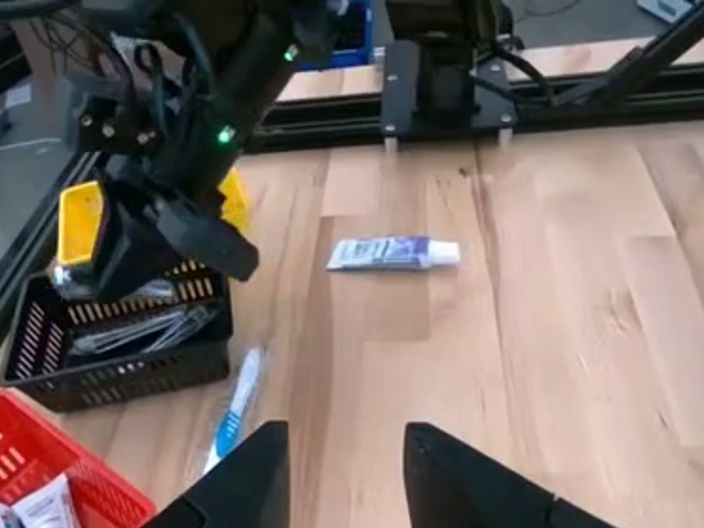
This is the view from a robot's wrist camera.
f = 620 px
If the hand sits mid-frame, which side of it, right or left, has less room to spare because of the black basket located at (x=67, y=386)?
Answer:
left
After a pan to centre the black basket located at (x=67, y=386) that goes twice as far as needed, on which side of centre does the black basket located at (x=67, y=386) end up, right or left?
Answer:
right
